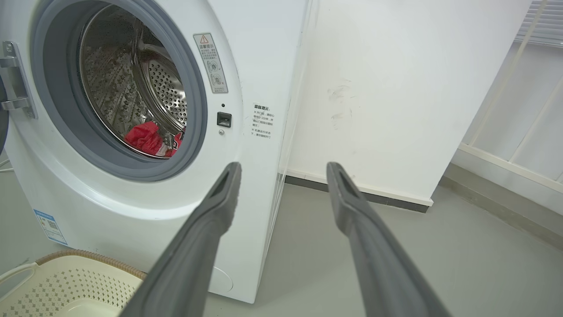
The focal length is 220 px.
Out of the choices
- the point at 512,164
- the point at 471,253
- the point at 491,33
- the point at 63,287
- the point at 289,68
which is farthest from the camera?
the point at 512,164

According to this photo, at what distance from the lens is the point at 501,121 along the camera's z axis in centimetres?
112.5

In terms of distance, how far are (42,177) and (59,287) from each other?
243 millimetres

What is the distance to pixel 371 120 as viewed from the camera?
860 mm

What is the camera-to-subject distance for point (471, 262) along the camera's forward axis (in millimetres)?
748

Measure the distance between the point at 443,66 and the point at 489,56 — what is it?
150 mm

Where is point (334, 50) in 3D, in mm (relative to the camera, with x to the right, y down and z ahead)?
(193, -380, 782)

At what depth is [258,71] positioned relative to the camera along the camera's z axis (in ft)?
0.934

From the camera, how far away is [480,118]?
1195 mm

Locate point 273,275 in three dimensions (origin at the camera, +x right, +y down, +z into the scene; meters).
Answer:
(-0.020, 0.344, 0.625)

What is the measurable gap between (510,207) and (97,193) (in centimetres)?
163.2

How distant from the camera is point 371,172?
3.115 ft

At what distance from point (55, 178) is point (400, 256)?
643mm

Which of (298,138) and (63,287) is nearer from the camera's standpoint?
(63,287)

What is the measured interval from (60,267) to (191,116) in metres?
0.449

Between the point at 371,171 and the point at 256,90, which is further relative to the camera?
the point at 371,171

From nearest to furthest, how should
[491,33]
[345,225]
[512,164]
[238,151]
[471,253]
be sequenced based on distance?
[345,225]
[238,151]
[491,33]
[471,253]
[512,164]

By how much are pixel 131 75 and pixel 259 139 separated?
638mm

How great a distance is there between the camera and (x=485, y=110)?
1.169 meters

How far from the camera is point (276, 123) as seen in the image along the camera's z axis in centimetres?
31.1

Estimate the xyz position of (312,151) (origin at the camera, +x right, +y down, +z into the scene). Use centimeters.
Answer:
(14.0, -2.1, 95.6)

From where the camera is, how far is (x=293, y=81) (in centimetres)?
30.0

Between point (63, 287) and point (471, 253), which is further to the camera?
point (471, 253)
